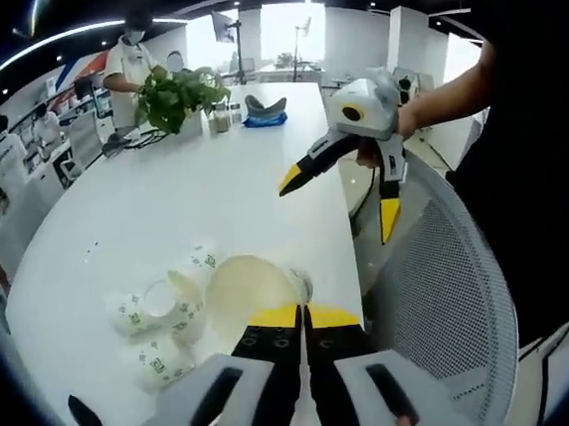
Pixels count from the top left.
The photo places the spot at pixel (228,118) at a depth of 80.0 cm.
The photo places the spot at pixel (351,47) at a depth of 384.8 cm.
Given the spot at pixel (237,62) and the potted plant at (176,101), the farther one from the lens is the spot at pixel (237,62).
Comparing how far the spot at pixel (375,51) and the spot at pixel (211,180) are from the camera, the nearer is the spot at pixel (211,180).
